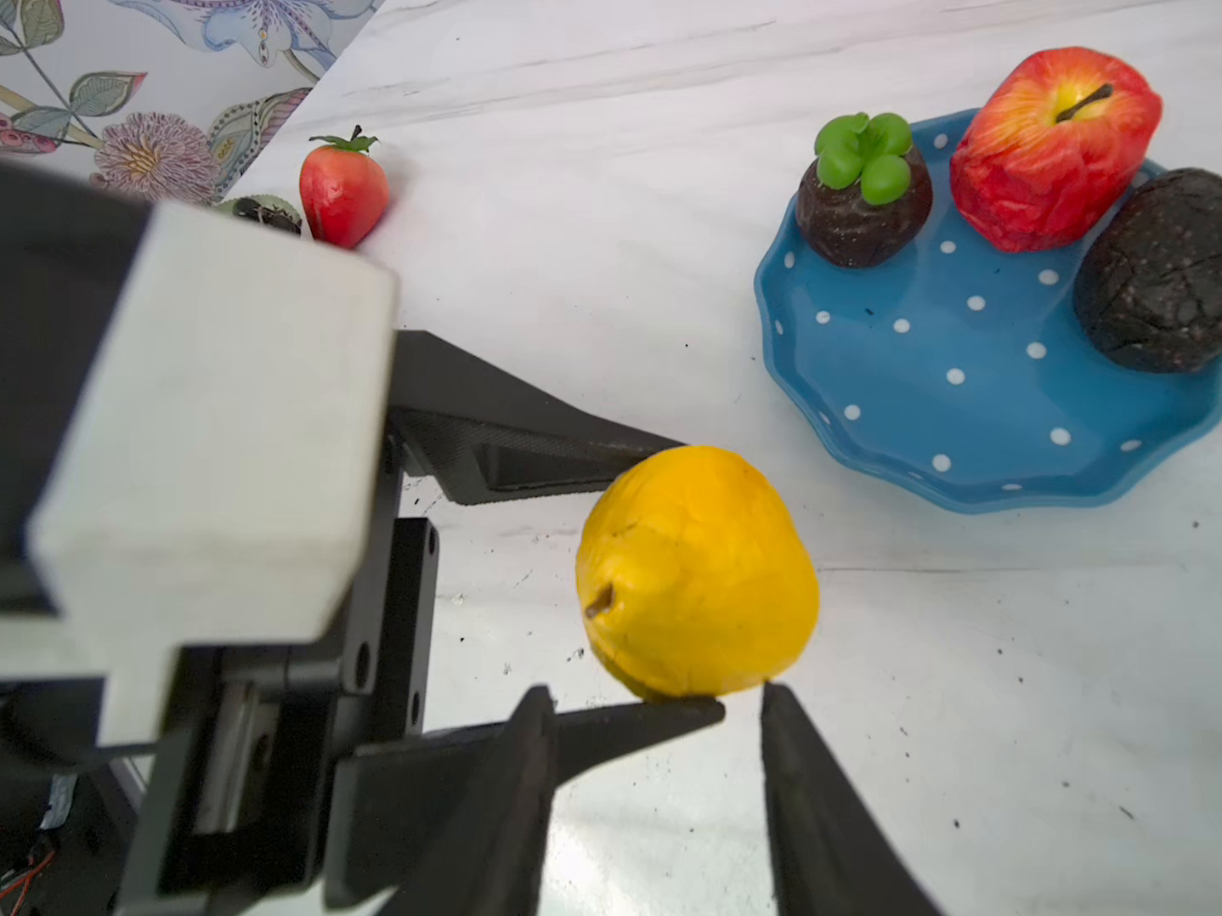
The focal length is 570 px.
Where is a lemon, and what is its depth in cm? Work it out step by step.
Position in the image: (699, 596)
Edge pixels: (580, 601), (802, 545)
Apparent size = sqrt((802 - 580)^2 + (601 - 545)^2) = 229 px
Actual size: about 4.6 cm
Depth = focal length * actual size / apparent size = 570 * 4.6 / 229 = 11.4 cm
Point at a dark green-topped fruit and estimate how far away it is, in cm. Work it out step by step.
Position in the image: (863, 188)
Edge pixels: (798, 190), (932, 190)
Apparent size = 932 - 798 = 134 px
Actual size: about 6.0 cm
Depth = focal length * actual size / apparent size = 570 * 6.0 / 134 = 25.5 cm
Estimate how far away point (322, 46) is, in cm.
56.5
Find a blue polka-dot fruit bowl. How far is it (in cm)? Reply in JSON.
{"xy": [942, 372], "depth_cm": 26.7}
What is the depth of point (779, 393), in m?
0.295
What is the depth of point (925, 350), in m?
0.273
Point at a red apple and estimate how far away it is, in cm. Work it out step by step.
Position in the image: (1056, 142)
Edge pixels: (990, 98), (1116, 199)
Apparent size = sqrt((1116 - 990)^2 + (199 - 98)^2) = 161 px
Actual size: about 6.4 cm
Depth = focal length * actual size / apparent size = 570 * 6.4 / 161 = 22.7 cm
